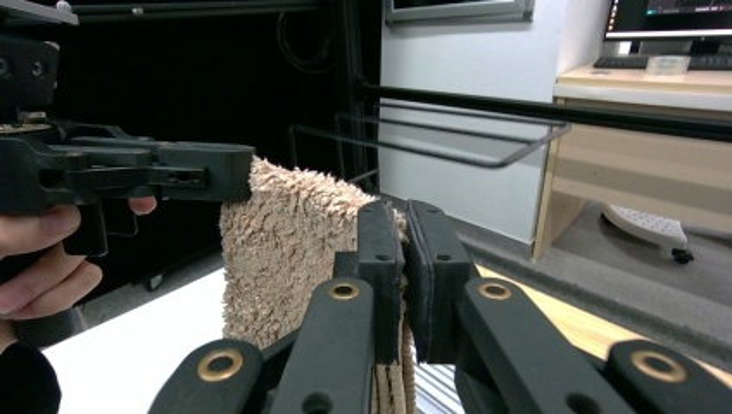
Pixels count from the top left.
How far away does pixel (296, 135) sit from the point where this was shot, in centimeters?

Approx. 161.6 centimeters

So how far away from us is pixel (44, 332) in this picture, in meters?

Approx. 0.188 meters

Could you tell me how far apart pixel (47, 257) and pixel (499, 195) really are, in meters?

Approx. 1.552 meters

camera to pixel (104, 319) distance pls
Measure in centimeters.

Approx. 140.8 centimeters

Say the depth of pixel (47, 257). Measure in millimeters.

Approx. 174 millimeters

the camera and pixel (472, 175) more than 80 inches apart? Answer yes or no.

No

